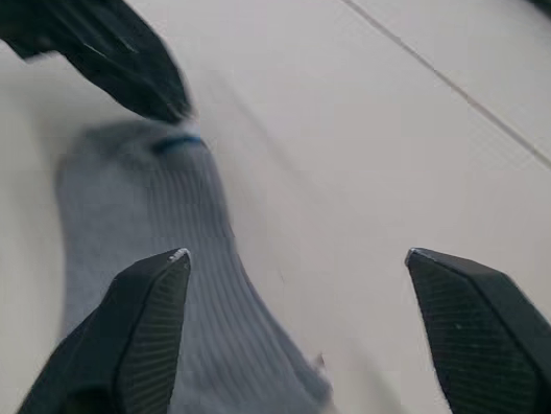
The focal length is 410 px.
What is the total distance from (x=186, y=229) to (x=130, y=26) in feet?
0.304

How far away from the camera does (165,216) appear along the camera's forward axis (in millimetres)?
205

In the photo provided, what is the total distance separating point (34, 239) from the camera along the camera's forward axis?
0.649 feet

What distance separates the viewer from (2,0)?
6.66 inches

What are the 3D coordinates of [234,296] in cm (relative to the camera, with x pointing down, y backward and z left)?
(3.9, -17.7, 1.8)

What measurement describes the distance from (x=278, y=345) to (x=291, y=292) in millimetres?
32

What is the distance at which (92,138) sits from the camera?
9.50 inches

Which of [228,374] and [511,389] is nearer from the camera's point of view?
[511,389]

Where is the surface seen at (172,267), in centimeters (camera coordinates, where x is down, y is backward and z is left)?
(1.3, -8.9, 2.2)

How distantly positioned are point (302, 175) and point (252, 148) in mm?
37

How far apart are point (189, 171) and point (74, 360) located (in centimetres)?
17.3

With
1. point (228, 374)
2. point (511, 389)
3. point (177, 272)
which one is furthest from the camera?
point (228, 374)

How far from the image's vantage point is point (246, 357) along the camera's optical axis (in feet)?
0.522

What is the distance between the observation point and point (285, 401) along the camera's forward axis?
151mm

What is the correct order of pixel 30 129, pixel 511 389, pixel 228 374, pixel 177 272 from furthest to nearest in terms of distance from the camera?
pixel 30 129, pixel 228 374, pixel 177 272, pixel 511 389

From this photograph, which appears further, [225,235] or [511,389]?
[225,235]

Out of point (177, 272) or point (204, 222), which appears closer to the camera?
point (177, 272)

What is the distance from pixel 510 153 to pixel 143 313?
0.305m

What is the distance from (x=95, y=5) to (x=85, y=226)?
100 millimetres

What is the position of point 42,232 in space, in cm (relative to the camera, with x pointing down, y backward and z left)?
(1.3, -20.1, 11.7)

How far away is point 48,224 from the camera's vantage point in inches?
8.07

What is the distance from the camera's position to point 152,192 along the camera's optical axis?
216 mm

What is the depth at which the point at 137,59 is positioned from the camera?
166 mm
